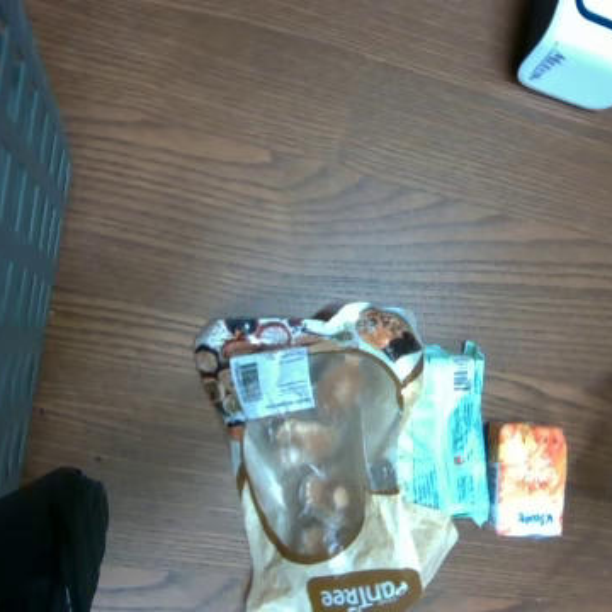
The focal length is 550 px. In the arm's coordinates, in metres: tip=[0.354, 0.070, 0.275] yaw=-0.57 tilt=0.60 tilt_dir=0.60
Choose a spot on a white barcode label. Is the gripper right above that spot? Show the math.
White barcode label: at (269, 374)
Where the gripper would land: (252, 398)
Offset right in the picture: about 0.010 m
Offset up in the picture: about 0.015 m
Picture right, in the arm's axes = (cos(yaw), sin(yaw)) = (cos(-0.57), sin(-0.57)) = (0.842, -0.540)
Picture up, in the arm's axes = (-sin(yaw), cos(yaw)) = (0.540, 0.842)
Move = offset right * picture right + offset up * picture up = 0.010 * (0.842, -0.540) + 0.015 * (0.540, 0.842) = (0.017, 0.007) m
New position = tip + move = (0.354, 0.070) + (0.017, 0.007) = (0.371, 0.077) m
Length of the move = sqrt(0.017^2 + 0.007^2) = 0.018 m
Lined up (within 0.02 m)? 0.018 < 0.02, so yes
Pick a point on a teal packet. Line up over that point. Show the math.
Teal packet: at (439, 447)
Where the gripper would land: (252, 398)
Offset right in the picture: about 0.126 m
Offset up in the picture: about -0.035 m
Picture right, in the arm's axes = (cos(yaw), sin(yaw)) = (cos(-0.57), sin(-0.57)) = (0.842, -0.540)
Picture up, in the arm's axes = (-sin(yaw), cos(yaw)) = (0.540, 0.842)
Move = offset right * picture right + offset up * picture up = 0.126 * (0.842, -0.540) + (-0.035) * (0.540, 0.842) = (0.087, -0.098) m
New position = tip + move = (0.354, 0.070) + (0.087, -0.098) = (0.441, -0.028) m
Length of the move = sqrt(0.087^2 + (-0.098)^2) = 0.131 m
Lined up before the move (within 0.02 m)? 0.131 >= 0.02, so no
